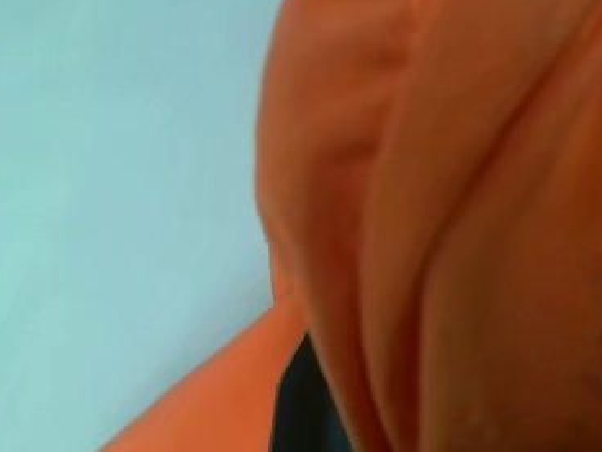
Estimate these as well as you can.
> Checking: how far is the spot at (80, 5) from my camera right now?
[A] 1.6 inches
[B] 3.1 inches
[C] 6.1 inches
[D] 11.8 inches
[D] 11.8 inches
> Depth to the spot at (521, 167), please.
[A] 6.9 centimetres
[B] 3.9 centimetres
[A] 6.9 centimetres
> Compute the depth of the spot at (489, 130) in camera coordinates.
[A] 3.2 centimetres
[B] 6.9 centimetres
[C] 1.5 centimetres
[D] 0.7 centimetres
[B] 6.9 centimetres
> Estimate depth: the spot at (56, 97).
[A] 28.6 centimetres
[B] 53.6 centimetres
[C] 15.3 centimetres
[A] 28.6 centimetres
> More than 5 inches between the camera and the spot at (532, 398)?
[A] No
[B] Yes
[A] No
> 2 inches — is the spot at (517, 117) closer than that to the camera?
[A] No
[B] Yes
[A] No
